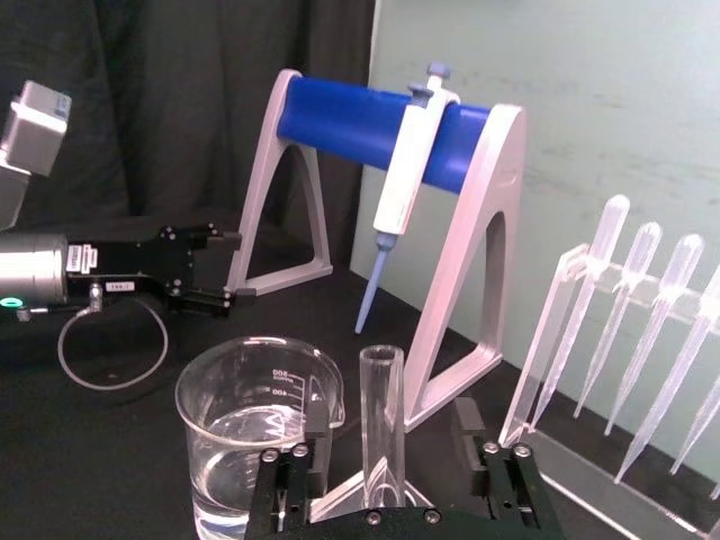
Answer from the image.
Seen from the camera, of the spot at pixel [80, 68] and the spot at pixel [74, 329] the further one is the spot at pixel [80, 68].
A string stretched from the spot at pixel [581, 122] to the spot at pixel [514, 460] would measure 675 mm.
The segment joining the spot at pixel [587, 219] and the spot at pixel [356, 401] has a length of 501 mm.
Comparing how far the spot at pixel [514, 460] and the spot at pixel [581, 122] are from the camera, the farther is the spot at pixel [581, 122].
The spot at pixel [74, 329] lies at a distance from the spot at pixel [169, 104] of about 454 mm.
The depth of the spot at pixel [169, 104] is 762 mm.
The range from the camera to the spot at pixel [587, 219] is 702 mm.
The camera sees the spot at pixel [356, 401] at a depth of 433 mm.
